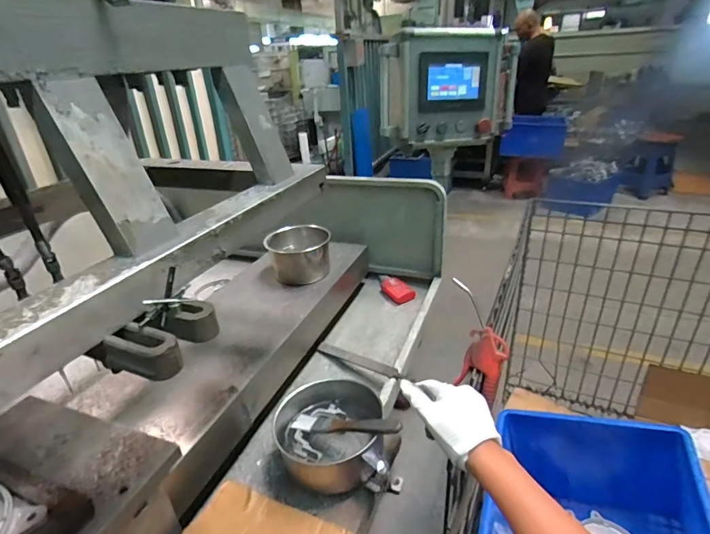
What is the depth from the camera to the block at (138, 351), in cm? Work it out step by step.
Edge pixels: (102, 341), (183, 361)
Physical size parallel to the image plane ≈ 6.7 cm
Apparent size = √((183 - 102)² + (361 - 341)²) = 83 px
Focal length ≈ 410 px
Depth = focal length × physical size / apparent size = 410 × 6.7 / 83 = 33.1 cm
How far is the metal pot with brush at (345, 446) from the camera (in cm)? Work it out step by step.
Edge pixels: (272, 428), (401, 428)
Physical size parallel to the image plane ≈ 17.5 cm
Apparent size = 401 - 272 = 129 px
Depth = focal length × physical size / apparent size = 410 × 17.5 / 129 = 55.6 cm
